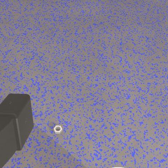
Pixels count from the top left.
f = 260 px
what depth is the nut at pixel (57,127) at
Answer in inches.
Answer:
Depth: 13 inches.
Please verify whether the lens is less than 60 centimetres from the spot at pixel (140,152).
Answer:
yes
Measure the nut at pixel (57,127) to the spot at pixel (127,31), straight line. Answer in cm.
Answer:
roughly 24 centimetres
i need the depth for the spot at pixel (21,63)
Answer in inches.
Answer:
That's 16 inches.
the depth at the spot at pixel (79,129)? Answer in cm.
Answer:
Maybe 33 centimetres.
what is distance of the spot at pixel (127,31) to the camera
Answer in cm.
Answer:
It's 47 centimetres away.
